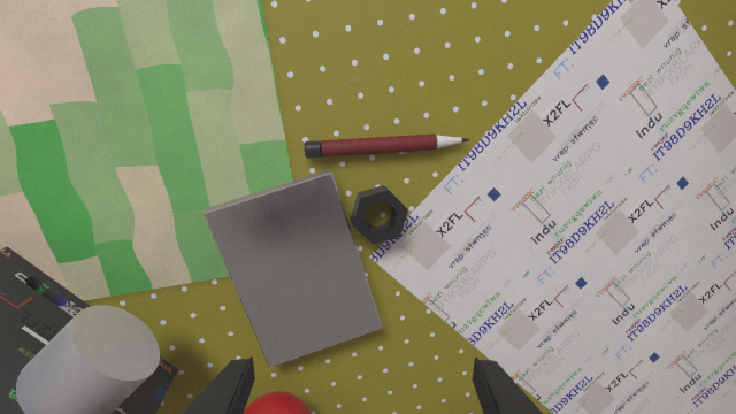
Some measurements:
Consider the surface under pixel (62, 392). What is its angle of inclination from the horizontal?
Roughly 8 deg
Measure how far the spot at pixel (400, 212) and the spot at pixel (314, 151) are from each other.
Roughly 5 centimetres
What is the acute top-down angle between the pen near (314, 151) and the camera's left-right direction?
Roughly 3 deg
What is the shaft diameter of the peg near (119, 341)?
Roughly 4 centimetres
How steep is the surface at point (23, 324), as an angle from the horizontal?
Roughly 90 deg
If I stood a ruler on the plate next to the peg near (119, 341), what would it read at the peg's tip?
Roughly 3 centimetres
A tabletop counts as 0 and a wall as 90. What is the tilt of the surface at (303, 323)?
Roughly 0 deg
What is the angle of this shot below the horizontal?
Roughly 74 deg
